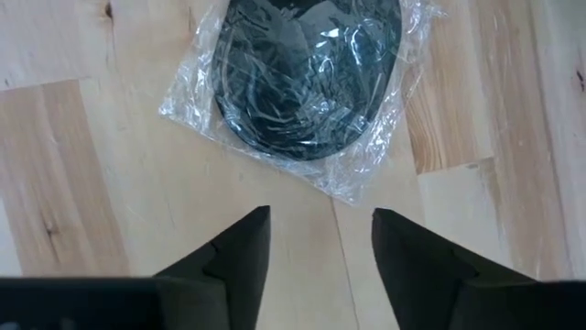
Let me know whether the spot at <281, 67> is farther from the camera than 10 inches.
No.

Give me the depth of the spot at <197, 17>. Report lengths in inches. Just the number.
5.1

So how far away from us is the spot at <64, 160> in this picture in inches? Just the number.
4.8

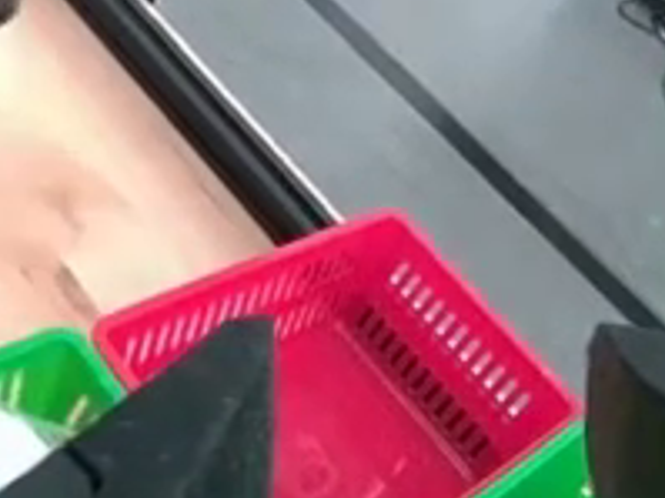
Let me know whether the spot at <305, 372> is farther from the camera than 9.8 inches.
Yes.

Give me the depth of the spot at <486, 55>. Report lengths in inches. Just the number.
101.0

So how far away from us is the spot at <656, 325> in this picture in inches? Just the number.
81.6

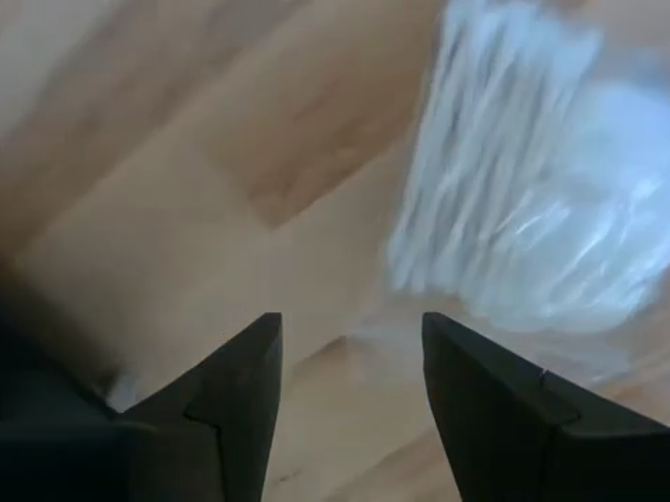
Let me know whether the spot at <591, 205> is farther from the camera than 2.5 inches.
Yes.

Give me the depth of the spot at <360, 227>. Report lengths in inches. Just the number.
5.6

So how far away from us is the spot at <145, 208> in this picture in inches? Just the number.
5.3

